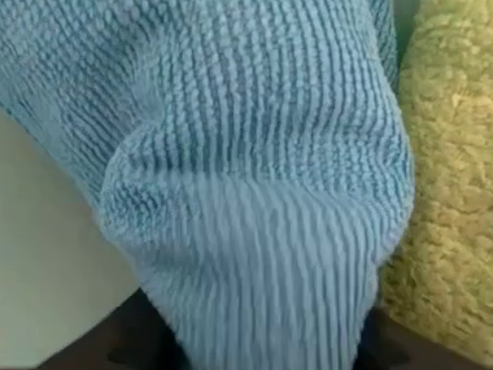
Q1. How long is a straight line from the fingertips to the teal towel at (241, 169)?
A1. About 44 mm.

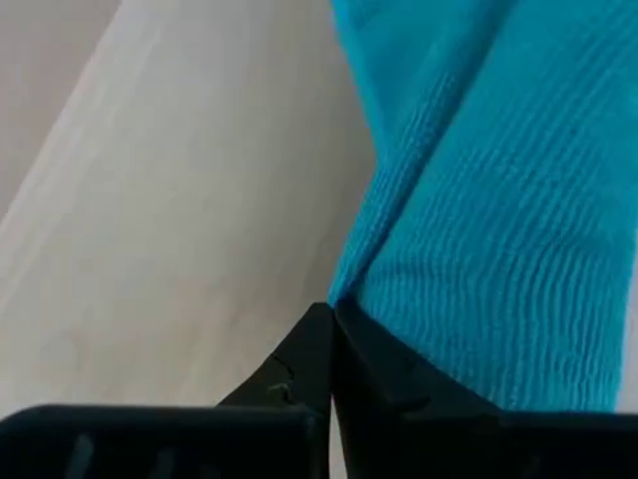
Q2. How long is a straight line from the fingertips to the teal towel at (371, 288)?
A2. About 15 mm.

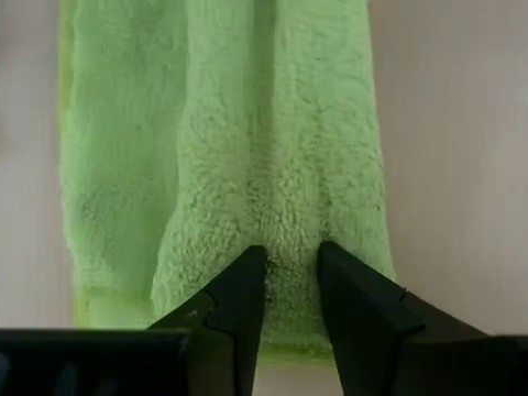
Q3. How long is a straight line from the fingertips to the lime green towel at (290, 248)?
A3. About 8 mm.

